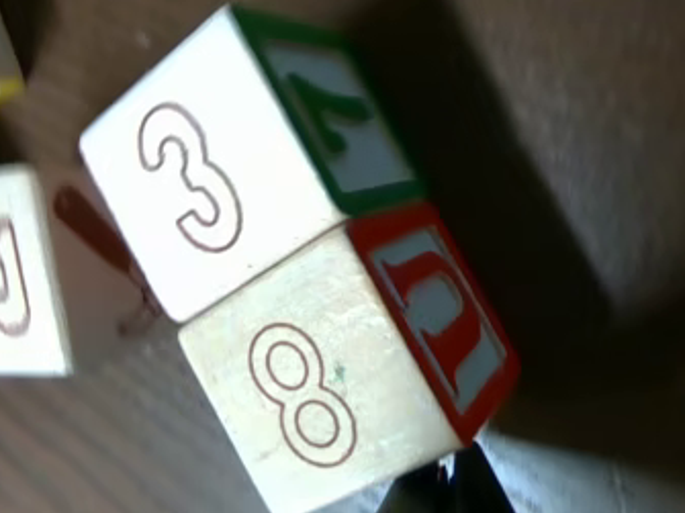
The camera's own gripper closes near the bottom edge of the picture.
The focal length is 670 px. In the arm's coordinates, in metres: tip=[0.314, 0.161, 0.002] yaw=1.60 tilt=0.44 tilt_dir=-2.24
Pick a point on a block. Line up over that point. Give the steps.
Block: pixel (242, 150)
Spot straight below the gripper: (464, 456)
Error right in the picture ≈ -0.018 m
Error up in the picture ≈ 0.050 m
Picture right, in the arm's axes = (cos(yaw), sin(yaw)) = (cos(1.60), sin(1.60)) = (-0.029, 1.000)
Picture up, in the arm's axes = (-sin(yaw), cos(yaw)) = (-1.000, -0.029)
Move = error right · picture right + error up · picture up = -0.018 · (-0.029, 1.000) + 0.050 · (-1.000, -0.029) = (-0.049, -0.019) m
New position = tip + move = (0.314, 0.161) + (-0.049, -0.019) = (0.265, 0.142) m
Distance to move = √((-0.049)² + (-0.019)²) = 0.053 m
Lined up already (within 0.02 m)? 0.053 ≥ 0.02, so no
